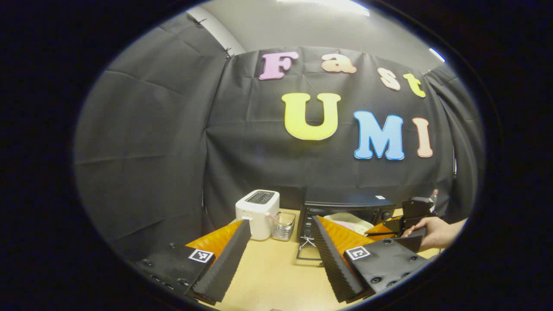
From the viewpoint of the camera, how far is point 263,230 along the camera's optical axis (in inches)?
18.14

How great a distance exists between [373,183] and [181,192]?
1.14 metres

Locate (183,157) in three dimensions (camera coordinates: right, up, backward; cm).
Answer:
(-52.2, 0.9, -65.0)

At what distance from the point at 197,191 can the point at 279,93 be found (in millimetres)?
892

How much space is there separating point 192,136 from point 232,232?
0.79 metres

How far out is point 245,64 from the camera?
0.90 m

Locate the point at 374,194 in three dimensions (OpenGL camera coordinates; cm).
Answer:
(43.6, -18.3, -48.2)

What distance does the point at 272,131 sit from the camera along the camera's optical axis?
81.5 cm

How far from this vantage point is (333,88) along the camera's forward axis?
29.50 inches

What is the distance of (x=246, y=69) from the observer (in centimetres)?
89.3

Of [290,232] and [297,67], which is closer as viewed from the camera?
[290,232]

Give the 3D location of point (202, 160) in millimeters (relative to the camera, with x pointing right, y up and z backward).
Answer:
(-466, -18, -787)

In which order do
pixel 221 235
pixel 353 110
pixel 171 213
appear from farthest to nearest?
pixel 353 110
pixel 171 213
pixel 221 235

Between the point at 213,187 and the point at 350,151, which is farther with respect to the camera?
the point at 213,187

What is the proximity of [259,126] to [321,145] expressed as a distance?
39.4 cm

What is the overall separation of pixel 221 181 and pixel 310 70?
1.09m

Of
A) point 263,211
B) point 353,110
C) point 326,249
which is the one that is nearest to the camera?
point 326,249

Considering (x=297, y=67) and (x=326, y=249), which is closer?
(x=326, y=249)

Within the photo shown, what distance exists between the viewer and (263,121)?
2.723 feet

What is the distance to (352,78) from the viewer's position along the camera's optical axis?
2.341ft

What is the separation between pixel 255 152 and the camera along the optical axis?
0.83 m

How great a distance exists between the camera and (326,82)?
761mm

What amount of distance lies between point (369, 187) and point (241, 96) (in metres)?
1.09
